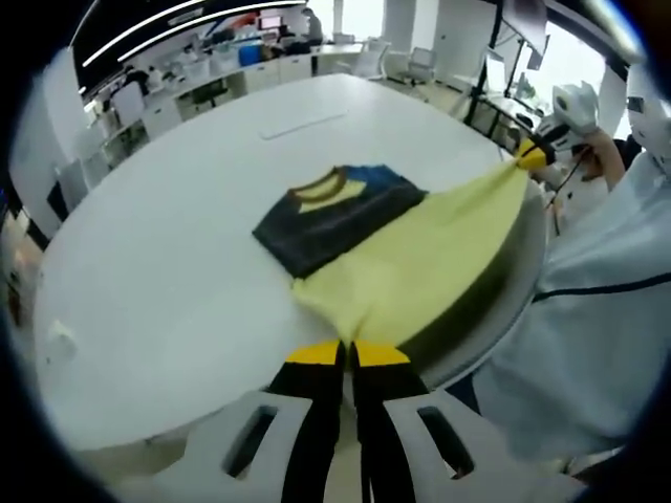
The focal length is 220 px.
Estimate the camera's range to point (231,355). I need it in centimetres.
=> Around 27.3 cm.
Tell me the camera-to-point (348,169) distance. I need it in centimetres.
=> Around 49.0 cm.
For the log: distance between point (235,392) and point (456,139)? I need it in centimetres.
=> Around 89.0 cm.
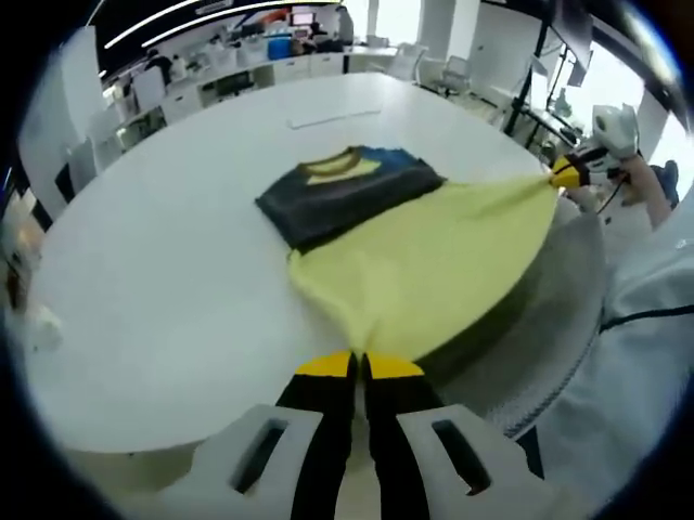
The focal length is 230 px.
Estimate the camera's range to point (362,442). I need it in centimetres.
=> Around 18.5 cm.
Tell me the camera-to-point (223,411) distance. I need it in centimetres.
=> Around 18.9 cm.
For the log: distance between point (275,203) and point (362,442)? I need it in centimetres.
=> Around 36.2 cm.
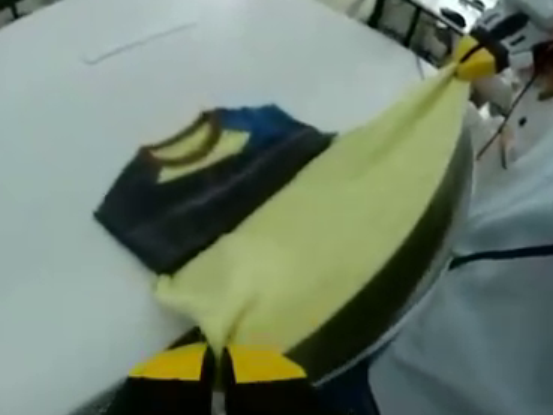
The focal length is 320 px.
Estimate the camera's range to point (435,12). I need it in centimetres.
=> Around 70.6 cm.
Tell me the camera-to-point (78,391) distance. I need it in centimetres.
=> Around 24.7 cm.
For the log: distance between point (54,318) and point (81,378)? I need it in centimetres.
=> Around 7.9 cm.
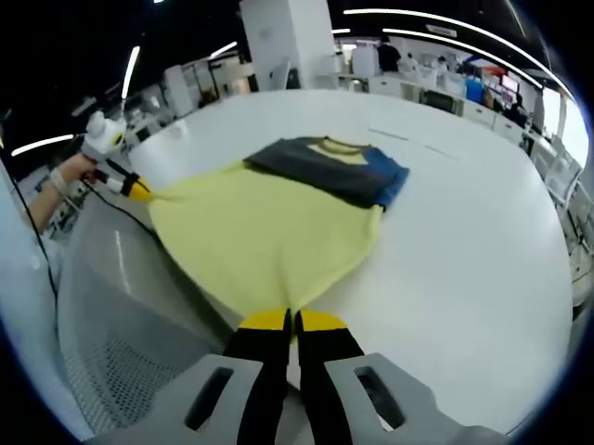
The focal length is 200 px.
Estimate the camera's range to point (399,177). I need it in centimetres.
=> Around 31.8 cm.
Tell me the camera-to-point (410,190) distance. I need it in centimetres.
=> Around 30.1 cm.
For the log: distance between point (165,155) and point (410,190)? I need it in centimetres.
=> Around 87.9 cm.
